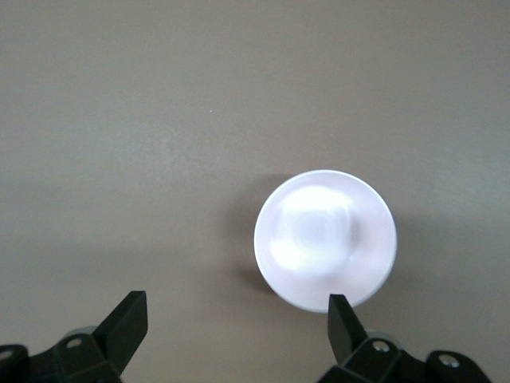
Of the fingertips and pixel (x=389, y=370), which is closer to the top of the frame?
The fingertips are closer to the top edge than pixel (x=389, y=370).
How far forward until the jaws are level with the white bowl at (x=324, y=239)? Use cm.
Roughly 14.4 centimeters.
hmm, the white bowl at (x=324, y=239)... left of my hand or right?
The answer is right.
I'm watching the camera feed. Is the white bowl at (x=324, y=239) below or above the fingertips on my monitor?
In the image, the white bowl at (x=324, y=239) is above the fingertips.
